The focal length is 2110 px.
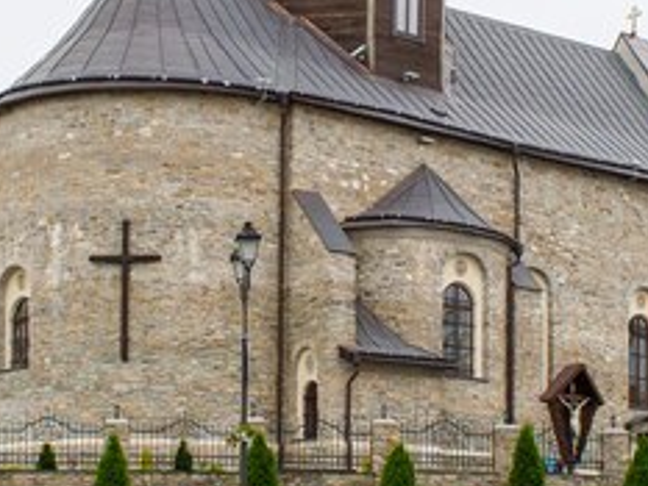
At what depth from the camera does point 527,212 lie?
45.0 m

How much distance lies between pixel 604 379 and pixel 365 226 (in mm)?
8554

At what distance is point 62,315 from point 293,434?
4.70 metres

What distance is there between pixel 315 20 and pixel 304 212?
5734mm

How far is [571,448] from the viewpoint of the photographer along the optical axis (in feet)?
134

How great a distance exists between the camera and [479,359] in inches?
1596

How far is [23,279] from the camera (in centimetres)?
3899

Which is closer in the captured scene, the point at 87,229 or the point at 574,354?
the point at 87,229

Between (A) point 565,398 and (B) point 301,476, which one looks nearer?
(B) point 301,476

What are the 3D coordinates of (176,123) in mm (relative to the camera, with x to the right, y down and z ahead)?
(-2697, -2186, 38495)

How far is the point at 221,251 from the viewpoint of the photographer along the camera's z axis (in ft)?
125

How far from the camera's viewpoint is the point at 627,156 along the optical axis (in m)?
48.0

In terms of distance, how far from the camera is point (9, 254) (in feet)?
129

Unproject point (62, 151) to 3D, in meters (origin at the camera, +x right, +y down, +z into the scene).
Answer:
(-4.80, -1.68, 38.65)

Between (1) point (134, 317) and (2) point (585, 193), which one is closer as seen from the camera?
(1) point (134, 317)

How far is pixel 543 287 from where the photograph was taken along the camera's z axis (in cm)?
4432

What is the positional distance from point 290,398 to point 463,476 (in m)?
4.60

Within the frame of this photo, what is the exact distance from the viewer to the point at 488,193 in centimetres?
4416

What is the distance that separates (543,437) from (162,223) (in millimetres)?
9056

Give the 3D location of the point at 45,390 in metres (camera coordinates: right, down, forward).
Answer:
(-5.00, 2.64, 38.01)

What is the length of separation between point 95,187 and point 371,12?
7.95m
